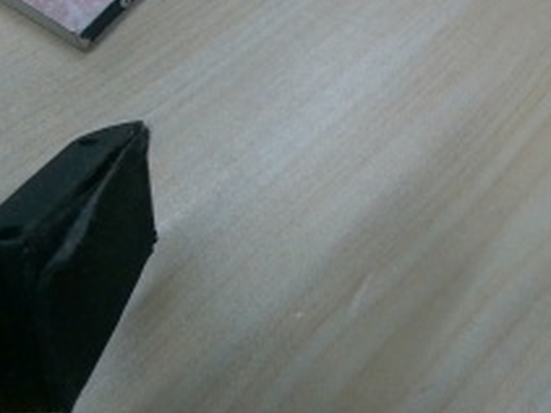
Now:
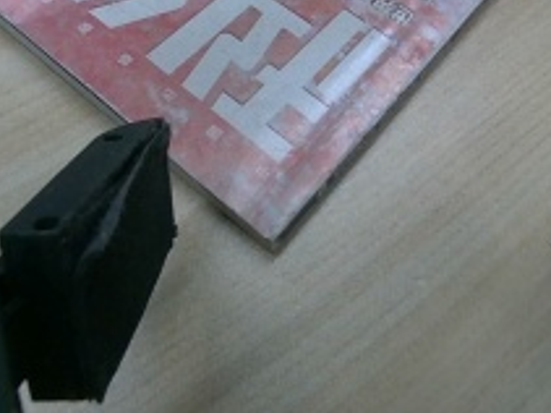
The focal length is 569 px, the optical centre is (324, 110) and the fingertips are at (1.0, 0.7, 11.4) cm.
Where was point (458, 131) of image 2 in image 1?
out of view
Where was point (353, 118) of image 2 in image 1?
out of view
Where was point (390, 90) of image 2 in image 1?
out of view
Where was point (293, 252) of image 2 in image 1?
[104, 50]
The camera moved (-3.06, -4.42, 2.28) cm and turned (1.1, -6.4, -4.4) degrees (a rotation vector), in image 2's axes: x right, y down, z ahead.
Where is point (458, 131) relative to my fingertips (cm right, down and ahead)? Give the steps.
In image 1: out of view, so can't triangulate
Depth by eye ≈ 12.9 cm
Right of the camera = (x − centre x) × depth / focal length = (458 − 324) × 12.9 / 569 = 3.0 cm
Down from the camera = (y − centre y) × depth / focal length = (131 − 110) × 12.9 / 569 = 0.5 cm
From the fingertips = (right, down, depth) − fingertips = (3.0, 0.5, 12.9) − (1.0, 0.7, 11.4) = (2.0, -0.2, 1.5) cm
Would closing now pinch that exact spot? no
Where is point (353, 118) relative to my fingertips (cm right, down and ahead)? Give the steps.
In image 1: out of view, so can't triangulate
Depth by eye ≈ 12.4 cm
Right of the camera = (x − centre x) × depth / focal length = (353 − 324) × 12.4 / 569 = 0.6 cm
Down from the camera = (y − centre y) × depth / focal length = (118 − 110) × 12.4 / 569 = 0.2 cm
From the fingertips = (right, down, depth) − fingertips = (0.6, 0.2, 12.4) − (1.0, 0.7, 11.4) = (-0.4, -0.5, 1.0) cm
Would closing now pinch that exact spot? maybe
